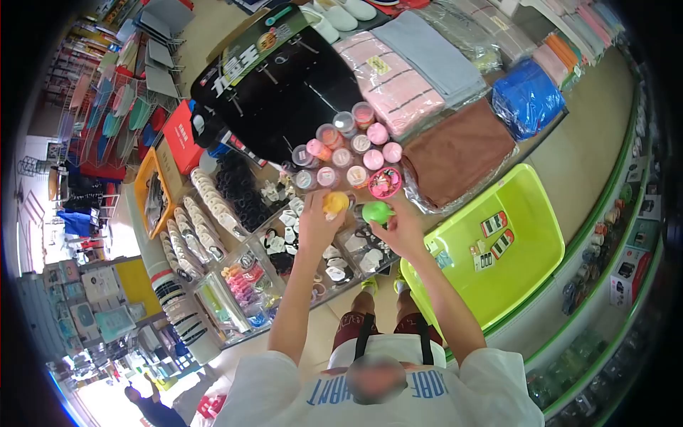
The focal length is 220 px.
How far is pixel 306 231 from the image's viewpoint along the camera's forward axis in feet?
1.389

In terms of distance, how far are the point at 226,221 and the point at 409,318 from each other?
746 millimetres

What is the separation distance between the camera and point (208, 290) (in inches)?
30.19

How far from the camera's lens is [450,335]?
1.158 ft

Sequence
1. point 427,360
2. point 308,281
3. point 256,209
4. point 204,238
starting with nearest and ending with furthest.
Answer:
point 308,281
point 427,360
point 256,209
point 204,238

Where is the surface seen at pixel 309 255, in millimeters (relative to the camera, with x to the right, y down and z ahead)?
(-68, 83, 410)

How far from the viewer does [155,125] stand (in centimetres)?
166.8

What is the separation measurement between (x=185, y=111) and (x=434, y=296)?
3.516 feet

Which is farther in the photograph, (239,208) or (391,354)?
(239,208)

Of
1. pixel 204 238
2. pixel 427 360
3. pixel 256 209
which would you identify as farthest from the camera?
pixel 204 238

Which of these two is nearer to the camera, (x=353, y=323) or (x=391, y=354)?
(x=391, y=354)

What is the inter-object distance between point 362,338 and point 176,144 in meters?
0.995

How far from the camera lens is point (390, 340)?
537 millimetres

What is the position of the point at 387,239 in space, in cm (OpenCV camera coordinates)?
(8.5, 5.6, 43.3)

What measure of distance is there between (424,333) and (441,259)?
35.6 centimetres

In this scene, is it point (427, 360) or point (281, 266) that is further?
point (281, 266)

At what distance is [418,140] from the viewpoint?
0.562m

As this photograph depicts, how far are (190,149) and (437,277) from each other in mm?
919

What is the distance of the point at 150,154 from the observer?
73.5 cm

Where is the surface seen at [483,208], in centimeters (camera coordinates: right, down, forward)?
(75.8, -1.5, 103.1)

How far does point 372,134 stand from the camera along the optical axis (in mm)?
523

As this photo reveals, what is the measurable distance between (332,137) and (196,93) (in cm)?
47.2

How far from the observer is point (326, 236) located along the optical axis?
437 mm
